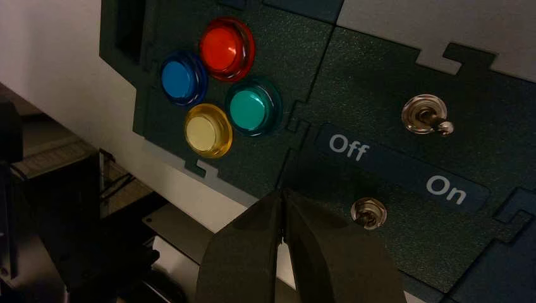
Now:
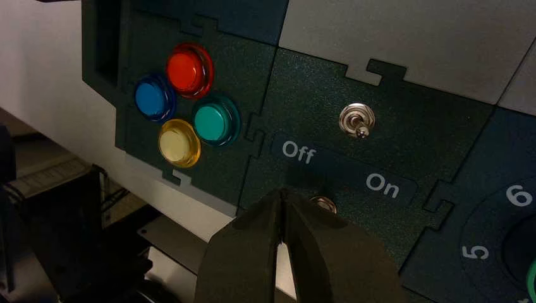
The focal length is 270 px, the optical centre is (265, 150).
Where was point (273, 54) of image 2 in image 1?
[329, 34]
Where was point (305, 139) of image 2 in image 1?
[358, 133]
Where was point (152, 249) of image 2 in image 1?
[157, 238]
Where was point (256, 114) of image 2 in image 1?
[302, 102]
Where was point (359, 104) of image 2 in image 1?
[429, 96]
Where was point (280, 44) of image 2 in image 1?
[339, 22]
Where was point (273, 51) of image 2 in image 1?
[329, 30]
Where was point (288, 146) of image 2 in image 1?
[337, 139]
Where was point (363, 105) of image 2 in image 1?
[434, 97]
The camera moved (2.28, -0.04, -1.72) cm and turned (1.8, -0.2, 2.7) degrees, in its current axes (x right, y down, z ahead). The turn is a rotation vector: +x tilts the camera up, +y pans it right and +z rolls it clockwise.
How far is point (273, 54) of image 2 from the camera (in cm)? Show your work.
In image 1: (329, 34)
Lens distortion: small
With the camera's turn undone = (329, 34) rotated by (-1.8, 0.2, -2.7) degrees = (324, 41)
Disparity in x = 324 - 273 = 51 px
Pixels from centre = 324 - 265 = 59 px
Depth = (focal length * move right - pixels from centre * move ahead) / disparity = (270 * 2.28 - 59 * (-1.72)) / 51 = (615.6 - (-101.48)) / 51 = 717.08 / 51 = 14.1 cm
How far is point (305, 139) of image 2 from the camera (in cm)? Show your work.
In image 1: (358, 133)
Lens distortion: small
With the camera's turn undone = (358, 133) rotated by (-1.8, 0.2, -2.7) degrees = (358, 137)
Disparity in x = 358 - 305 = 53 px
Pixels from centre = 358 - 265 = 93 px
Depth = (focal length * move right - pixels from centre * move ahead) / disparity = (270 * 2.28 - 93 * (-1.72)) / 53 = (615.6 - (-159.96)) / 53 = 775.56 / 53 = 14.6 cm
